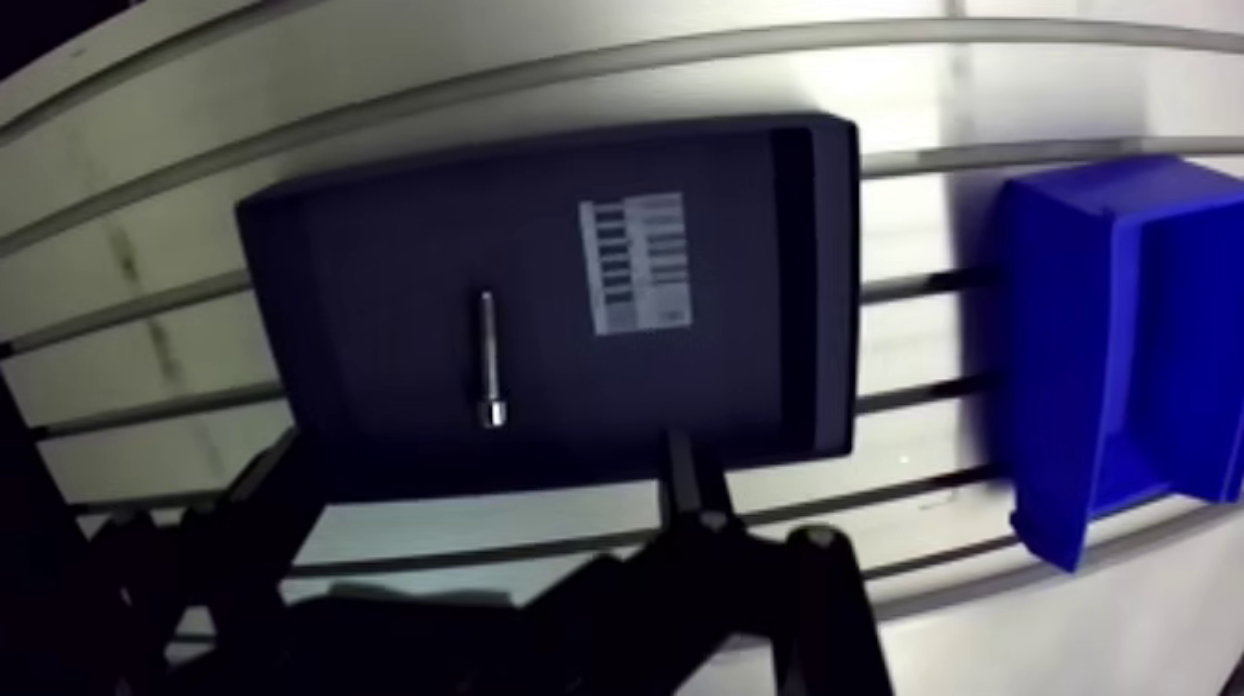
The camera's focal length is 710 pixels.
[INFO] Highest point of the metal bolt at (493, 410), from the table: 2 cm.
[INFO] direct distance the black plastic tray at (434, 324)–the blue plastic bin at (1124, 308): 30 cm.
